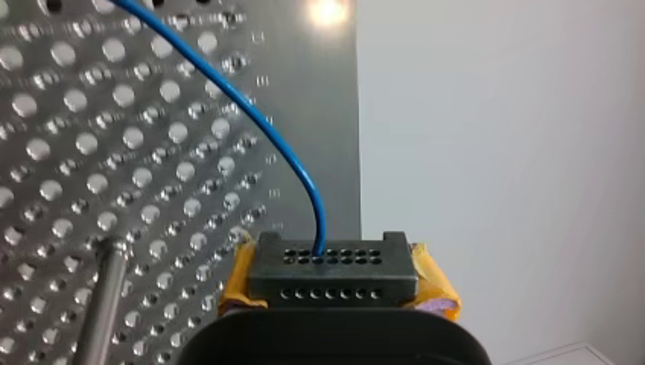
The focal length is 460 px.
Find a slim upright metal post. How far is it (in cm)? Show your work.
Pixel: (107, 297)
Edges: (91, 301), (117, 307)
Size in the image = √((117 - 91)² + (307 - 301)²) = 27 px
Physical size ≈ 1.1 cm
Distance = focal length · physical size / size in the image = 460 · 1.1 / 27 = 18.7 cm
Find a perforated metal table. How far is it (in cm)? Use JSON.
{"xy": [75, 152], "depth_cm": 21.0}
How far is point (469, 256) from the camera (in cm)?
114.7
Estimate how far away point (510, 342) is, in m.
1.346
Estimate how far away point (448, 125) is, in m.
0.830
